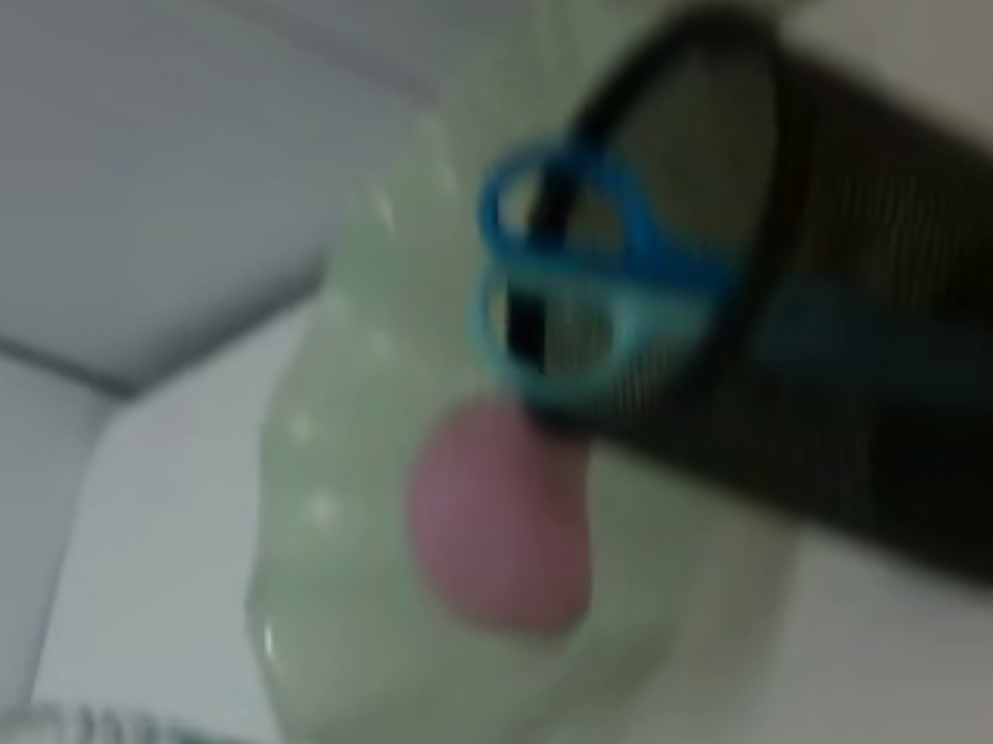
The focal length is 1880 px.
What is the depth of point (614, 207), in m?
0.381
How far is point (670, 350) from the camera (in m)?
0.359
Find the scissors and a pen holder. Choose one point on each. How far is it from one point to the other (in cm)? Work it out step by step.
Scissors: pixel (658, 287), depth: about 36.6 cm
Pen holder: pixel (950, 362), depth: about 34.2 cm
Gap in the image plane: about 5.1 cm
Depth gap = 36.6 - 34.2 = 2.4 cm
Total distance = sqrt(gap in the image plane^2 + depth gap^2) = sqrt(5.1^2 + 2.4^2) = 5.6 cm
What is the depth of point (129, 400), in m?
0.969
